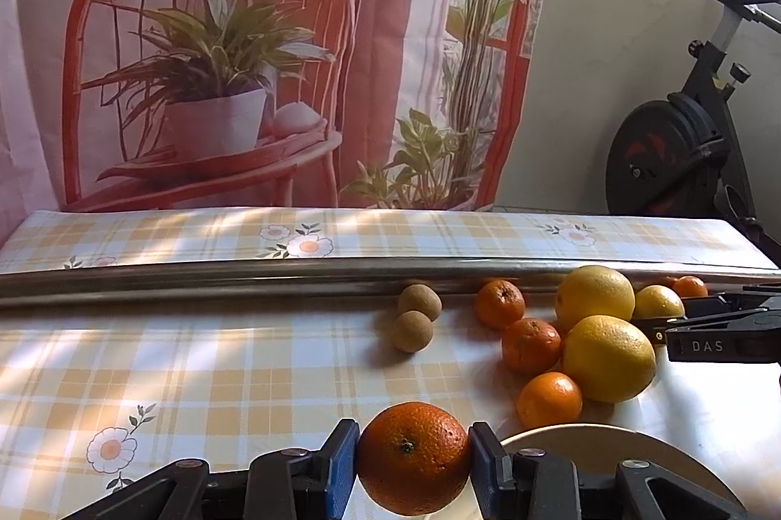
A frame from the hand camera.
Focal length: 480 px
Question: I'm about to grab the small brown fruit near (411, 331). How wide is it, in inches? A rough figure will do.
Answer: 1 inch

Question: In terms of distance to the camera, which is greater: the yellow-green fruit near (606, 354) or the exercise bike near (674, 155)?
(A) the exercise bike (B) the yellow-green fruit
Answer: A

